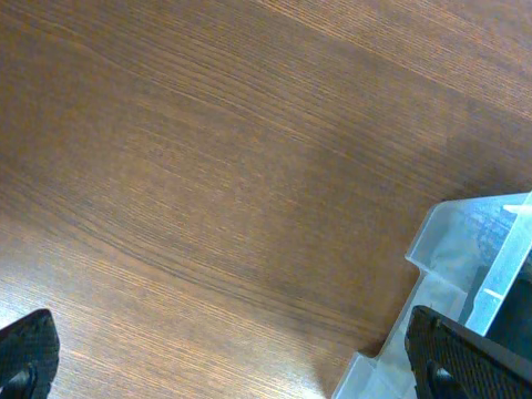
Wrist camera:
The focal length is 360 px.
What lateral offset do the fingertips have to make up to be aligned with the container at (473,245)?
Right by 0.189m
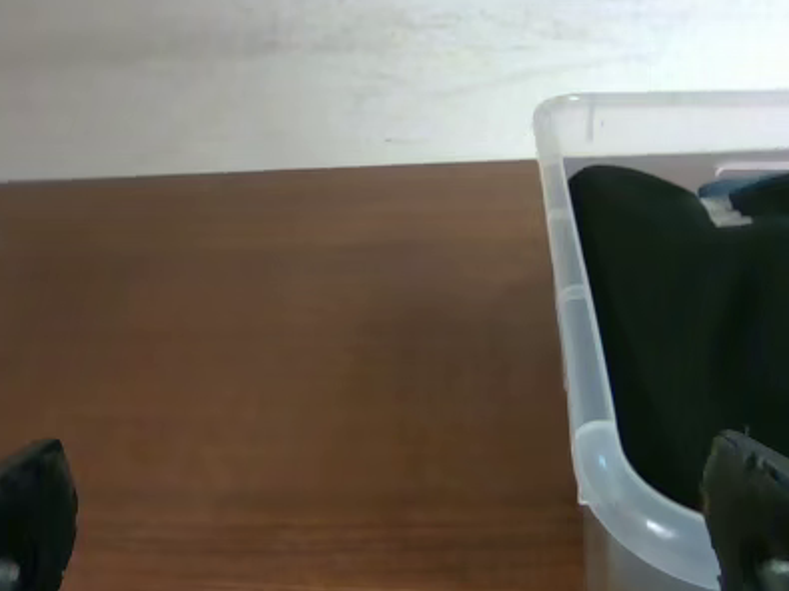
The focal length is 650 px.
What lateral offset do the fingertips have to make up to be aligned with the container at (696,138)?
Right by 0.165m
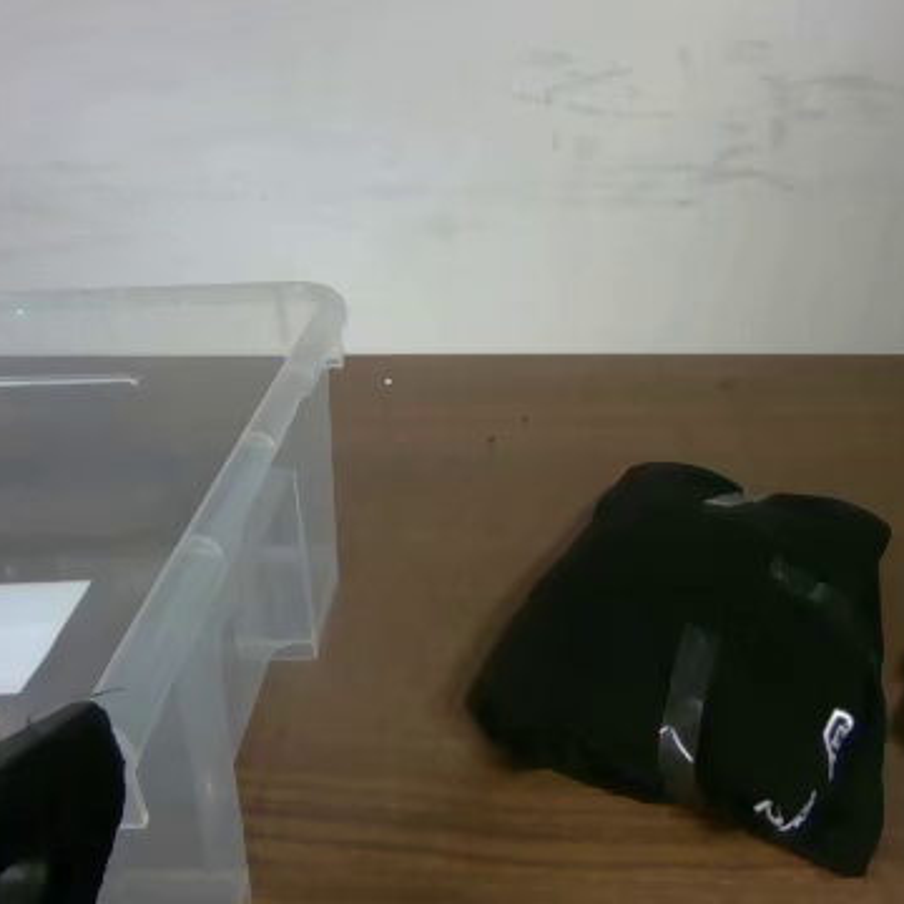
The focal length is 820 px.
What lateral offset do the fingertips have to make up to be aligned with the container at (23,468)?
Left by 0.232m
